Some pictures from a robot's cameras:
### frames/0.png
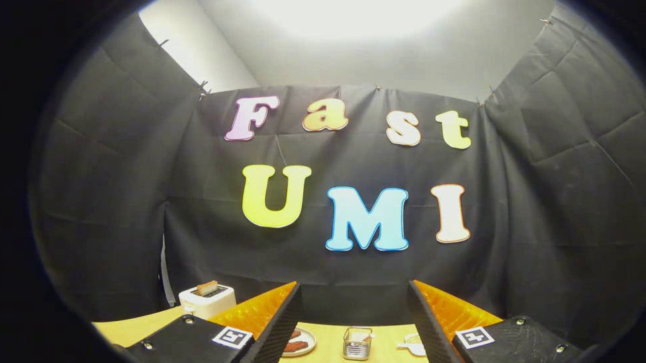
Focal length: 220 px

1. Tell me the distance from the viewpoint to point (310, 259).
It's roughly 788 mm from the lens.
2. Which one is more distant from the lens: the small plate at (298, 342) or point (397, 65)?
Point (397, 65) is deeper.
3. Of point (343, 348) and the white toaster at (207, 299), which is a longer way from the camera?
The white toaster at (207, 299) is deeper.
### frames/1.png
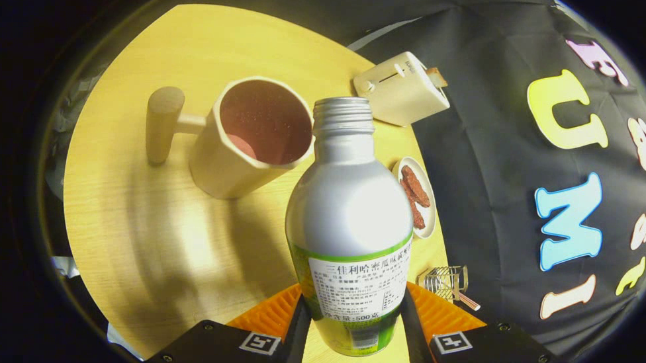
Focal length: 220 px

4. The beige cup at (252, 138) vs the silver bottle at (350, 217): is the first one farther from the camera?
yep
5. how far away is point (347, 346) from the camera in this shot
Its depth is about 101 mm.
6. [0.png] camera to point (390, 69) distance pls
Close to 2024 mm.
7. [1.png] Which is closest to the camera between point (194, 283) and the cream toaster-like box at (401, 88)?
The closer one is point (194, 283).
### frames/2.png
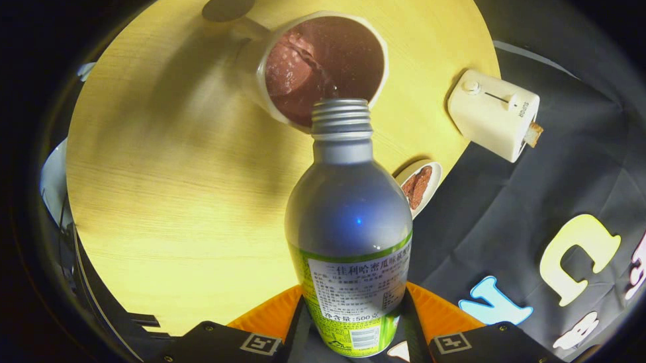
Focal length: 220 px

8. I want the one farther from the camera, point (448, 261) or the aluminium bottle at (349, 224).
Probably point (448, 261).
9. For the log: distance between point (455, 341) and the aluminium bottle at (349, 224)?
I'd say 73 mm.
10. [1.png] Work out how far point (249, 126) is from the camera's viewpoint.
Roughly 228 mm from the viewpoint.
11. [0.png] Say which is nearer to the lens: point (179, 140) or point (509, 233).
Going with point (509, 233).
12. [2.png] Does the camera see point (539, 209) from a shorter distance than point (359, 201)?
nope
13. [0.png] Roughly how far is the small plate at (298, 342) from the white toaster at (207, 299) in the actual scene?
Around 306 mm.
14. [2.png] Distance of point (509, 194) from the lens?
It's 482 mm away.
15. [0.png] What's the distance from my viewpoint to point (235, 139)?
It's 1073 mm away.
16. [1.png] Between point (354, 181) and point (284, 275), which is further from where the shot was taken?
Point (284, 275).
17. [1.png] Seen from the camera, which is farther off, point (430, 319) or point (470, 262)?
I'd go with point (470, 262).
